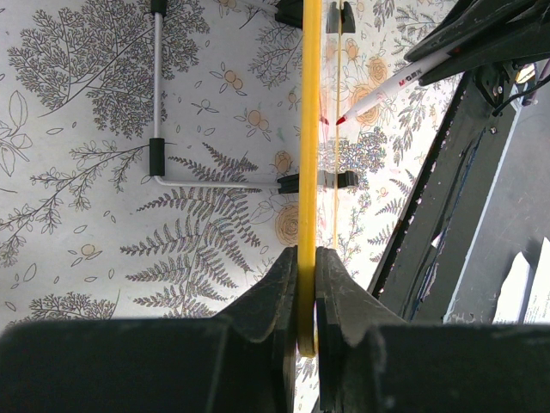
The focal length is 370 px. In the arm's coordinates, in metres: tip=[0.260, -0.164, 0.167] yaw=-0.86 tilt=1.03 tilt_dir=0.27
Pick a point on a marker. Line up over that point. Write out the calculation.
Marker: at (412, 72)
Spot straight below the gripper: (193, 237)
Error right in the picture ≈ 0.087 m
Error up in the picture ≈ 0.102 m
Picture right, in the arm's axes = (cos(yaw), sin(yaw)) = (cos(-0.86), sin(-0.86)) = (0.652, -0.758)
Picture up, in the arm's axes = (-sin(yaw), cos(yaw)) = (0.758, 0.652)
Move = error right × picture right + error up × picture up = 0.087 × (0.652, -0.758) + 0.102 × (0.758, 0.652) = (0.134, 0.001) m
Target = tip + move = (0.260, -0.164) + (0.134, 0.001) = (0.394, -0.163) m
Length of the move = √(0.134² + 0.001²) = 0.134 m
Already lined up (within 0.02 m)? 0.134 ≥ 0.02, so no
